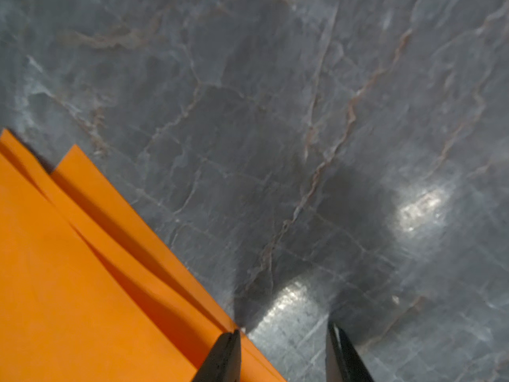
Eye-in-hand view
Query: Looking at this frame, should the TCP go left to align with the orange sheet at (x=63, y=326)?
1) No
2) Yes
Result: 2
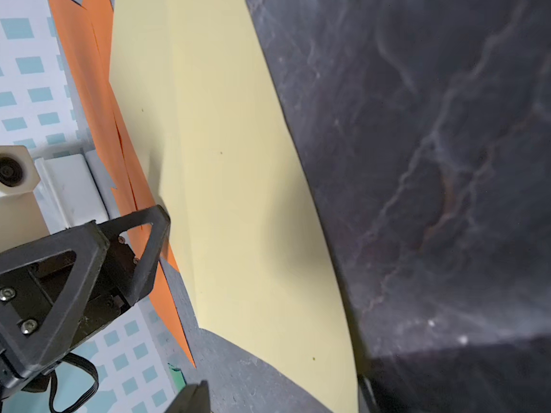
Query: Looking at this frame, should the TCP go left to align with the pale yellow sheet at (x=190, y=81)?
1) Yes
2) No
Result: 1
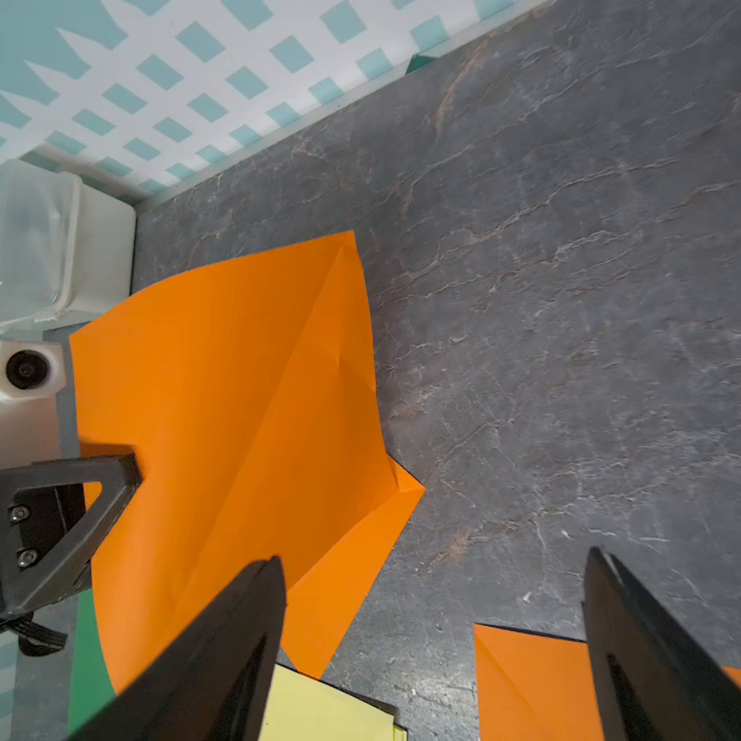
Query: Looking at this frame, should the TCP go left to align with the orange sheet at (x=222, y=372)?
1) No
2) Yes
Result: 2
